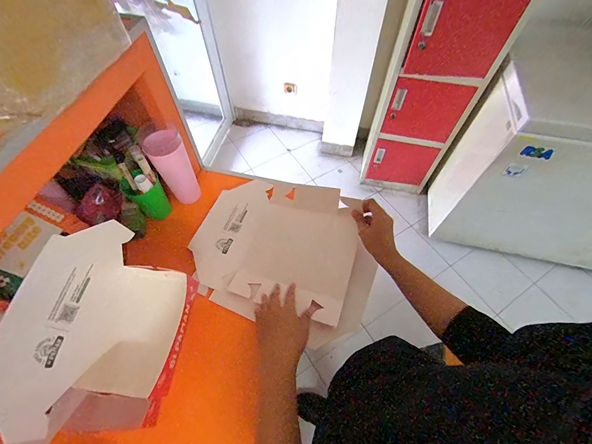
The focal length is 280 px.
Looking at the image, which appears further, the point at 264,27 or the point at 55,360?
the point at 264,27

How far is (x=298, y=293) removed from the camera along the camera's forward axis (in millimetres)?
561

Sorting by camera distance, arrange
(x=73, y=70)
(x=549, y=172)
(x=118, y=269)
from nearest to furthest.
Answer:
1. (x=73, y=70)
2. (x=118, y=269)
3. (x=549, y=172)

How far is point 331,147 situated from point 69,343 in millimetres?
1805

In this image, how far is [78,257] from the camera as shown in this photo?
40.6 centimetres

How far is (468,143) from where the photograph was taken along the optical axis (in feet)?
4.12

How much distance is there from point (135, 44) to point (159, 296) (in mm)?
433

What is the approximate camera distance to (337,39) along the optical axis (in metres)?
1.36

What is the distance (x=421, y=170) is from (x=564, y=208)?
2.081 feet

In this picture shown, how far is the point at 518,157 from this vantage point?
105.4 centimetres

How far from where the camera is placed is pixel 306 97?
178.7 centimetres

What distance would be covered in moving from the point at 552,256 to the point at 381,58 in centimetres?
135.5

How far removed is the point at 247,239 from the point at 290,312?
0.22 meters

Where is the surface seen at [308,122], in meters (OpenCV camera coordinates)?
(0.086, -0.687, 1.932)

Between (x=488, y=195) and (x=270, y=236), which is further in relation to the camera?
(x=488, y=195)

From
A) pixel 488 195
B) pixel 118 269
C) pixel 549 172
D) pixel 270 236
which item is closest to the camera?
pixel 118 269

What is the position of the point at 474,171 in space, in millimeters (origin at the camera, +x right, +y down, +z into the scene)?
(864, -244, 1358)

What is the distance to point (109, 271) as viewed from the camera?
450 mm

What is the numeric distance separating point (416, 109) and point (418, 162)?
31.5 cm

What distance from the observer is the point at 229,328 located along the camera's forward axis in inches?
21.05

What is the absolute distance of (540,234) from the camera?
1.41 meters

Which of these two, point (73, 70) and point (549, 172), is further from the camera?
point (549, 172)

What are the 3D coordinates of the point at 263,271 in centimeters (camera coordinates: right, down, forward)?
(-7.0, 10.5, 59.3)
